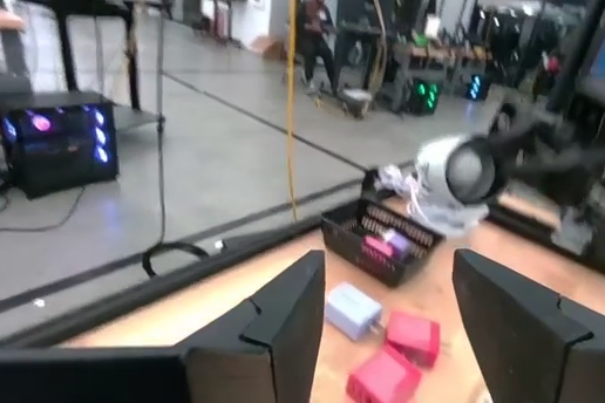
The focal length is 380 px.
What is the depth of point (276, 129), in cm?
372.0
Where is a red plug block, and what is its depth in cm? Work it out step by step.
Position in the image: (413, 332)
Endpoints: (386, 331), (439, 346)
Apparent size = sqrt((439 - 386)^2 + (346 - 331)^2) = 55 px
Real size: about 5.6 cm
Distance = focal length * real size / apparent size = 380 * 5.6 / 55 = 38.7 cm
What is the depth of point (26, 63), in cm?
207.8
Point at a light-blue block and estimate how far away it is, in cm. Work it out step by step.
Position in the image: (353, 311)
Endpoints: (338, 328), (364, 293)
Apparent size = sqrt((364 - 338)^2 + (328 - 293)^2) = 44 px
Real size: about 4.9 cm
Distance = focal length * real size / apparent size = 380 * 4.9 / 44 = 42.3 cm
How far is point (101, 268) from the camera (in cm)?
161.2
